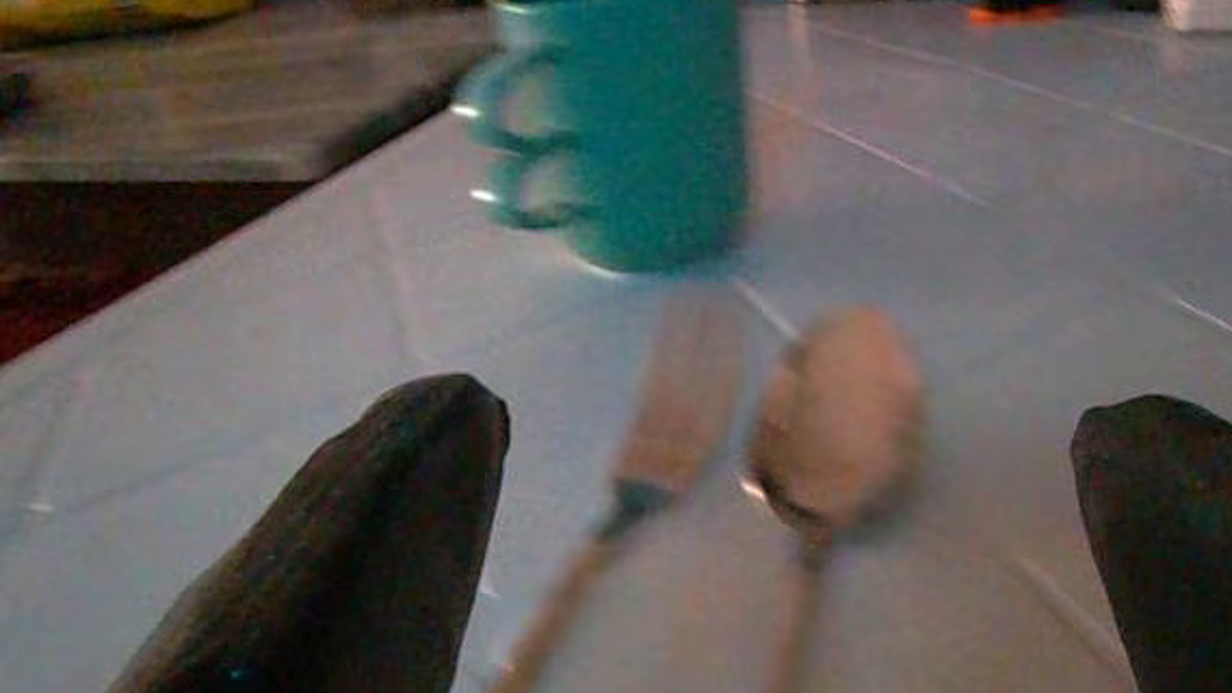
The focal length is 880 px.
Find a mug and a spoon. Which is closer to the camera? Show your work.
Mug: pixel (676, 159), depth ≈ 27.4 cm
Spoon: pixel (839, 423), depth ≈ 19.8 cm
Compare the depths: 19.8 < 27.4
Answer: spoon
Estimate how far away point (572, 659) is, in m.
0.169
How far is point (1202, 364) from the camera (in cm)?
22.6
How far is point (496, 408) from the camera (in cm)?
10.4
